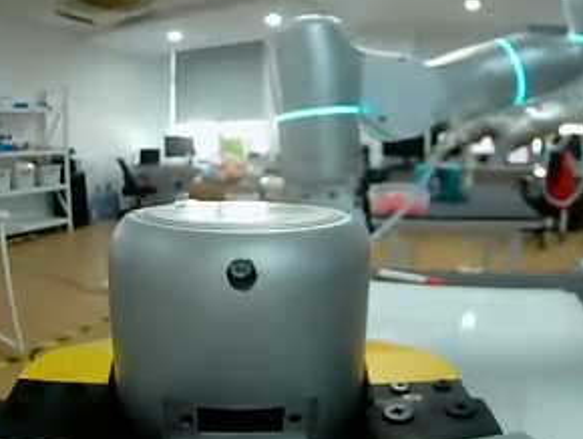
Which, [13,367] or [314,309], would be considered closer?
[314,309]

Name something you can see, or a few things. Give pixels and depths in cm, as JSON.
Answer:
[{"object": "probe", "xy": [240, 286], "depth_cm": 6.9}]

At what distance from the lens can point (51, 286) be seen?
2.770m

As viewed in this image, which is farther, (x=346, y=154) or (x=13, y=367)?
(x=13, y=367)

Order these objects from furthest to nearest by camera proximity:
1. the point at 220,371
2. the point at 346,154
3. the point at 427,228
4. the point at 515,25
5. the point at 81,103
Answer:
the point at 81,103 > the point at 515,25 > the point at 427,228 > the point at 346,154 > the point at 220,371

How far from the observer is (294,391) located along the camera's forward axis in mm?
74

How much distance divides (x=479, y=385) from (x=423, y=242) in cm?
358.3

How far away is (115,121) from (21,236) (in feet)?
6.988

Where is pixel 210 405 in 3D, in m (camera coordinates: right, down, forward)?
(-0.014, 0.034, 0.071)

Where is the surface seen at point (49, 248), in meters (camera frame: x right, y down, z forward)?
(-2.410, 0.361, 3.797)

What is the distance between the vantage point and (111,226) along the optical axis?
5041 millimetres

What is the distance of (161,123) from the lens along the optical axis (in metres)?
6.008

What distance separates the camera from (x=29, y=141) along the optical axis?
4313 mm

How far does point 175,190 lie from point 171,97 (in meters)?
1.359

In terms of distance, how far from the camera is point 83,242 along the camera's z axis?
13.625 feet

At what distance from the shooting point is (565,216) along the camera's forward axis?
13.957 feet

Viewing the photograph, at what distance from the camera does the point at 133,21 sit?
174.85 inches

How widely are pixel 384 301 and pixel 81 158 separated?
17.112 ft
